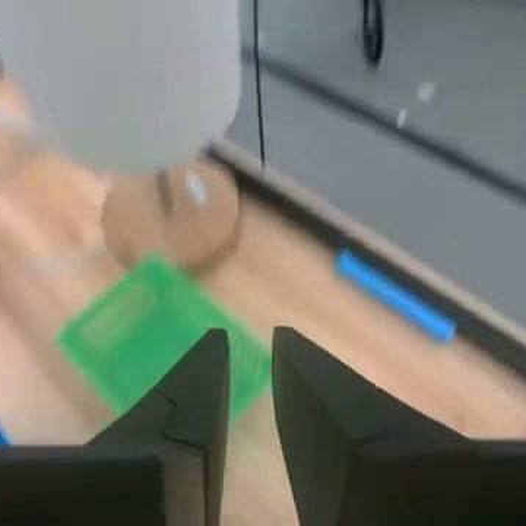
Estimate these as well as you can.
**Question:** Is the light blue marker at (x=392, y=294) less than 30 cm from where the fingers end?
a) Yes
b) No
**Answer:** b

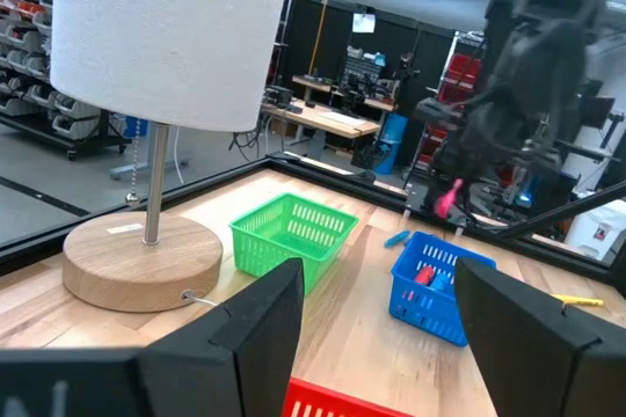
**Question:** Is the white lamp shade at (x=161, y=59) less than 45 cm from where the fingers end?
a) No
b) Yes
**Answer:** b

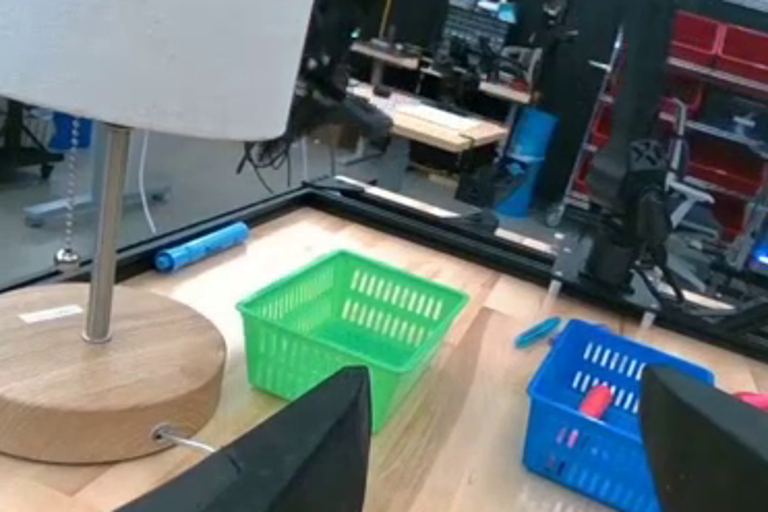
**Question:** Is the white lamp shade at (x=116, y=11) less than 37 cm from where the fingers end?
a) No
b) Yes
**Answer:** b

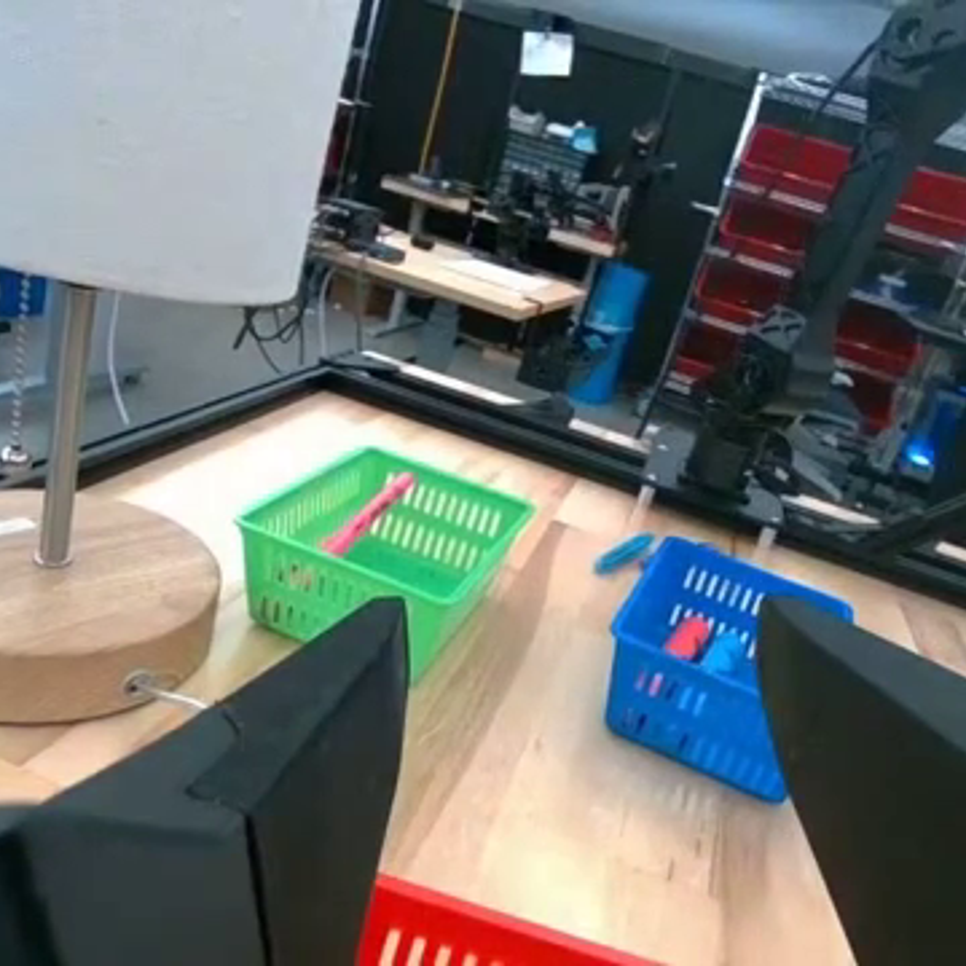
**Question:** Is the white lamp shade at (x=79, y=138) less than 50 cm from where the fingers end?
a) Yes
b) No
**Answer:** a

